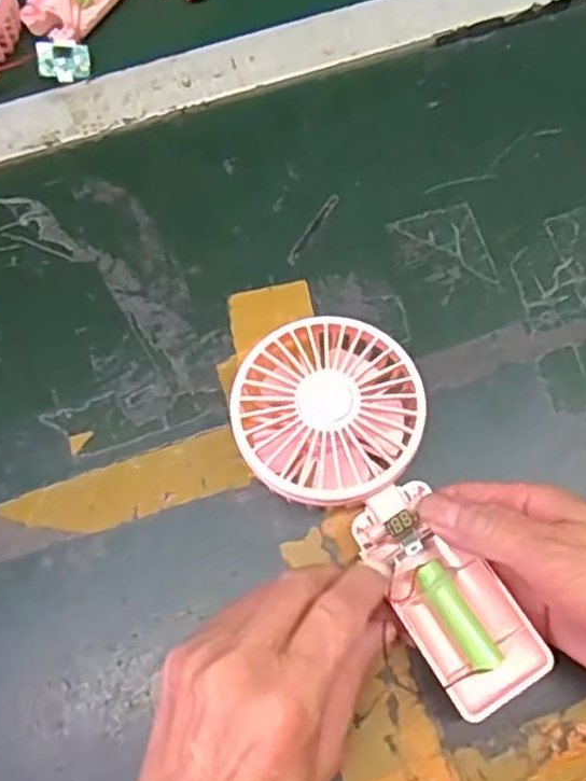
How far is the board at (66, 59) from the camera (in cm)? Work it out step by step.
Opposite edges: (37, 62), (91, 62)
True span ≈ 3.4 cm
Span in pixels = 91 - 37 = 54 px
Focal length ≈ 710 px
Depth = focal length × true span / span in pixels = 710 × 3.4 / 54 = 44.7 cm
